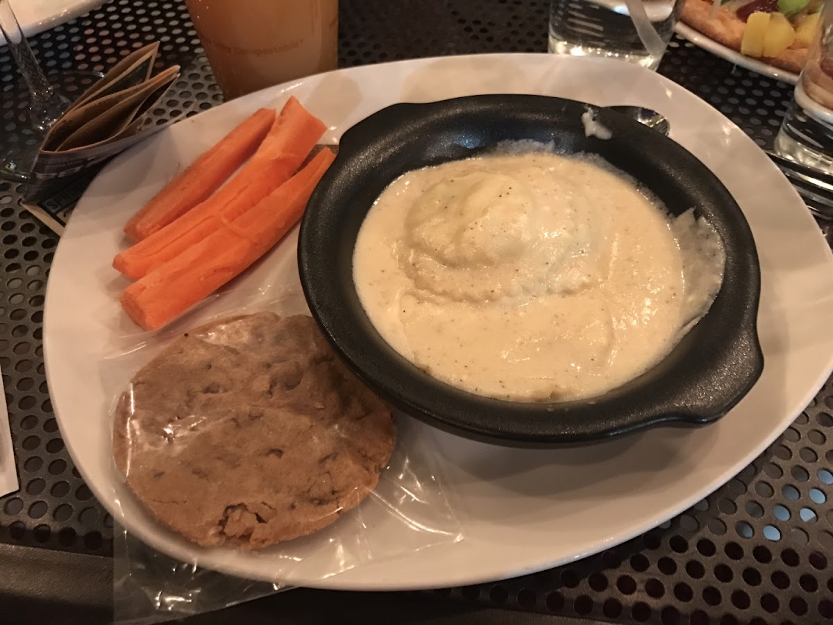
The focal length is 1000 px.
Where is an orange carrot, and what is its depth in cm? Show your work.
Position in the image: (221, 251)
Edge pixels: (132, 318), (333, 157)
Apparent span = √((333 − 132)² + (318 − 157)²) = 258 px
True span ≈ 9.0 cm
Depth = focal length × true span ÷ apparent span = 1000 × 9.0 ÷ 258 = 34.9 cm
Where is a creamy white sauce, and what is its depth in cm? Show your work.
Position in the image: (530, 276)
Edge pixels: (353, 263), (718, 288)
Apparent span = √((718 − 353)² + (288 − 263)²) = 366 px
True span ≈ 11.9 cm
Depth = focal length × true span ÷ apparent span = 1000 × 11.9 ÷ 366 = 32.5 cm
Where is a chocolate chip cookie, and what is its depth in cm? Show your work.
Position in the image: (250, 432)
Edge pixels: (113, 437), (393, 430)
Apparent span = √((393 − 113)² + (437 − 430)²) = 280 px
True span ≈ 8.4 cm
Depth = focal length × true span ÷ apparent span = 1000 × 8.4 ÷ 280 = 30.0 cm
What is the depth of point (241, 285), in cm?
35.8
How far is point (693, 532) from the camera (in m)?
0.304
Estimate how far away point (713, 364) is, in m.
0.285
